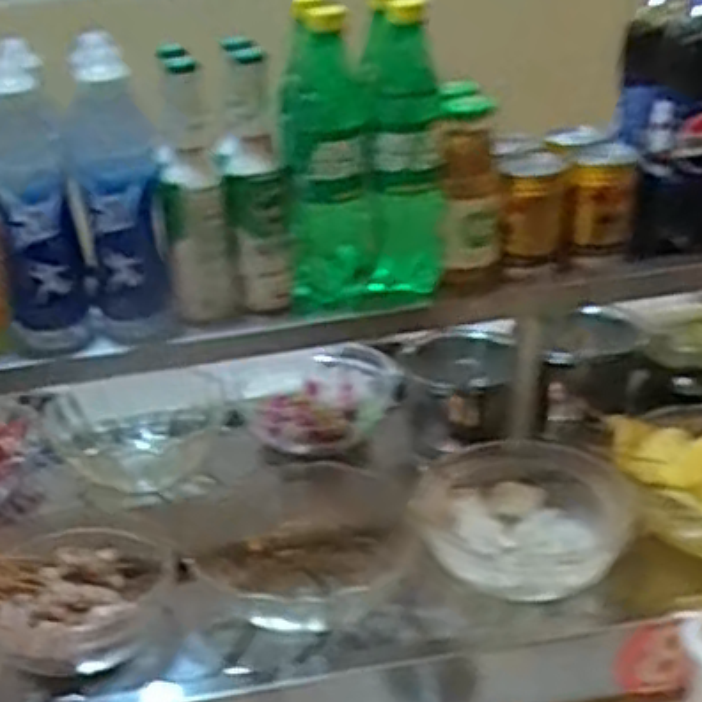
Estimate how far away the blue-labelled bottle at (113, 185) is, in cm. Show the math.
Endpoints: (93, 29), (139, 343)
Actual span ≈ 27.8 cm
Span in pixels = sqrt((139 - 93)^2 + (343 - 29)^2) = 317 px
Focal length ≈ 990 px
Depth = focal length * actual span / span in pixels = 990 * 27.8 / 317 = 86.8 cm
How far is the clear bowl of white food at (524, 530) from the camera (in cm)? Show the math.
Endpoints: (412, 511), (638, 513)
Actual span ≈ 22.0 cm
Span in pixels = sqrt((638 - 412)^2 + (513 - 511)^2) = 226 px
Depth = focal length * actual span / span in pixels = 990 * 22.0 / 226 = 96.4 cm
